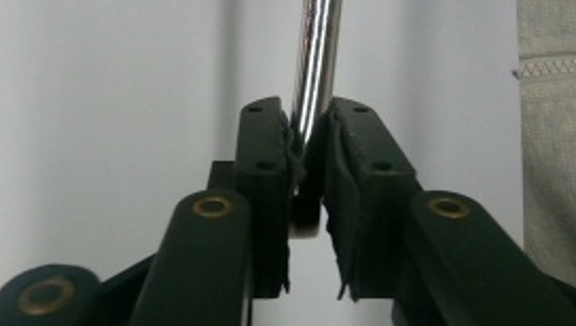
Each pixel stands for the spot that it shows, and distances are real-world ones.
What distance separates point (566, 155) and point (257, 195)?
162mm

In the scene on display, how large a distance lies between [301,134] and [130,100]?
99 mm

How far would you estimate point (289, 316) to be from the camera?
16.8 cm

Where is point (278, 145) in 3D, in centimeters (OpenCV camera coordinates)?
(-0.2, -0.3, 8.7)

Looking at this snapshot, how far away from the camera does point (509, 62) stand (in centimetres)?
17.5

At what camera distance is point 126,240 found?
0.551ft

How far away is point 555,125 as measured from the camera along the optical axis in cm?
19.1

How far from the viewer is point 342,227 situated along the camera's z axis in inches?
3.43

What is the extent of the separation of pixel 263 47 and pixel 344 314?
0.10 m

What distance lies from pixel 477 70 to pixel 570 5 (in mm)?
57

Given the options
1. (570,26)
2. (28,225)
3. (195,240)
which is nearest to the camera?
(195,240)

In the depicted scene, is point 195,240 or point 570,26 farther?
point 570,26

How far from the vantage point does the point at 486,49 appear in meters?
0.17

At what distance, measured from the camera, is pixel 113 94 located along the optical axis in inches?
6.72

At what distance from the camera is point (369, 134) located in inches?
3.56

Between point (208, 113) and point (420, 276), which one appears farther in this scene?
point (208, 113)

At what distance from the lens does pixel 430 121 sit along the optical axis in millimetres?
173

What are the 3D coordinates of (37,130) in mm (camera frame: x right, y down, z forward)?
(-95, -12, 169)

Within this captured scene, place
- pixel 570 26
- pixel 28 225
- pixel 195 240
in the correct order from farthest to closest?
1. pixel 570 26
2. pixel 28 225
3. pixel 195 240

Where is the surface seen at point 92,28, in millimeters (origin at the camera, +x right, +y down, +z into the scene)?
(-75, -52, 172)

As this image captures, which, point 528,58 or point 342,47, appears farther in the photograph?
point 528,58

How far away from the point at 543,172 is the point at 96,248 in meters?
0.18

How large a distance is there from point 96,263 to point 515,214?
0.511 ft
